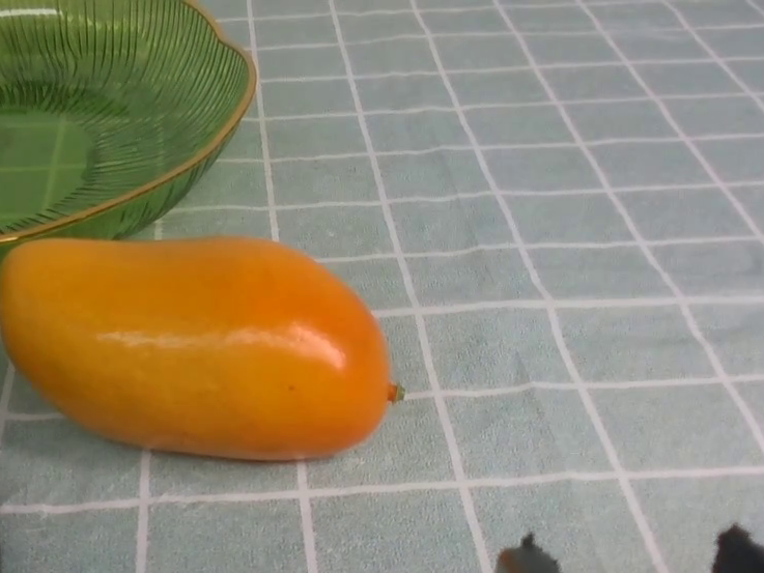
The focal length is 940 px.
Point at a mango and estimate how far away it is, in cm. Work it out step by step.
Pixel: (194, 348)
Edge pixels: (6, 349), (386, 349)
Apparent size = 386 - 6 = 380 px
Physical size ≈ 11.0 cm
Distance = focal length * physical size / apparent size = 940 * 11.0 / 380 = 27.2 cm
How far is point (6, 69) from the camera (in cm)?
46.8
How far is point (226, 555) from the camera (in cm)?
26.5
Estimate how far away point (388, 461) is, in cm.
28.9
